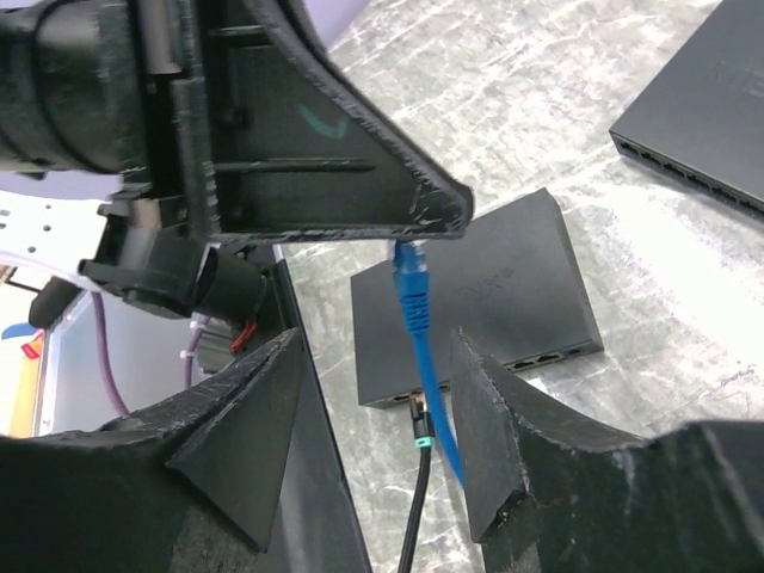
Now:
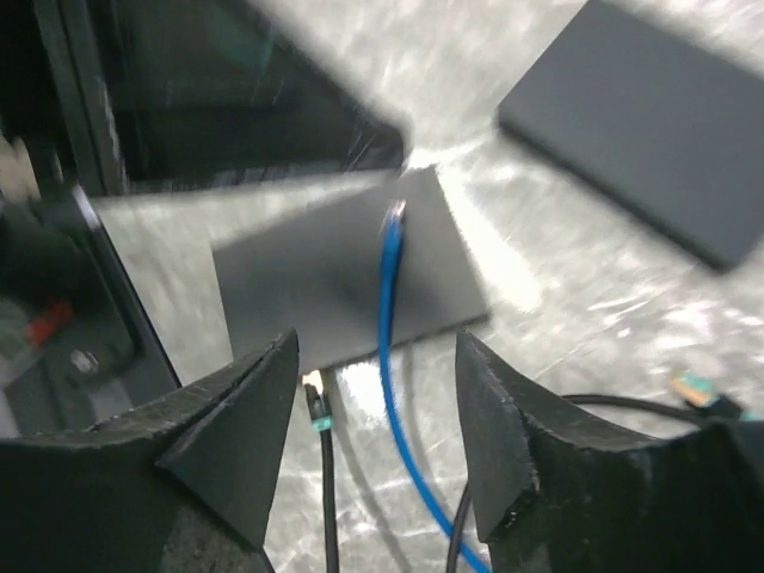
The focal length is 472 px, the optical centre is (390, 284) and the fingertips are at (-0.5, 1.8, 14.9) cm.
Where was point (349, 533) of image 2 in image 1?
[442, 559]
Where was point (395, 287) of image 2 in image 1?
[497, 312]
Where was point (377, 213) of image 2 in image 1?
[487, 239]
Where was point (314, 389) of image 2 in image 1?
[419, 408]
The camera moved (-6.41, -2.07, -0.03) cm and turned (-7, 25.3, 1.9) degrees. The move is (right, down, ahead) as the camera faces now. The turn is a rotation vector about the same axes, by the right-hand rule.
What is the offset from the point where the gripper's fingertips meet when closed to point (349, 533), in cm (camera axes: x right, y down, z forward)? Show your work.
Same point in image 1: (442, 559)
Lens distortion: small
Corrected for the turn = (442, 559) rotated by (7, -25.3, -1.9) degrees = (239, 498)
Shift in x = 239 − 349 = -110 px
Pixels from centre = 239 − 390 = -151 px
Depth = (focal length × move right − pixels from centre × move ahead) ÷ shift = (472 × (-6.41) − (-151) × (-0.03)) ÷ (-110) = (-3025.52 − 4.53) ÷ (-110) = -3030.05 ÷ (-110) = 27.5 cm
Right of the camera ≈ -2.5 cm
Down from the camera ≈ 14.7 cm
Offset = (right, down, depth) − fingertips = (-2.5, 14.7, 27.5) − (-0.5, 1.8, 14.9) = (-2.0, 12.9, 12.6) cm
Between the fingers? no
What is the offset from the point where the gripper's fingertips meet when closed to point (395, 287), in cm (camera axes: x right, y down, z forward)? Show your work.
Same point in image 1: (497, 312)
Lens distortion: small
Corrected for the turn = (497, 312) rotated by (7, -25.3, -1.9) degrees = (285, 253)
Shift in x = 285 − 395 = -110 px
Pixels from centre = 285 − 390 = -105 px
Depth = (focal length × move right − pixels from centre × move ahead) ÷ shift = (472 × (-6.41) − (-105) × (-0.03)) ÷ (-110) = (-3025.52 − 3.15) ÷ (-110) = -3028.67 ÷ (-110) = 27.5 cm
Right of the camera = (x − centre x) × depth ÷ focal length = (395 − 390) × 27.5 ÷ 472 = 0.3 cm
Down from the camera = (y − centre y) × depth ÷ focal length = (287 − 284) × 27.5 ÷ 472 = 0.2 cm
Offset = (right, down, depth) − fingertips = (0.3, 0.2, 27.5) − (-0.5, 1.8, 14.9) = (0.8, -1.6, 12.6) cm
Between the fingers? no
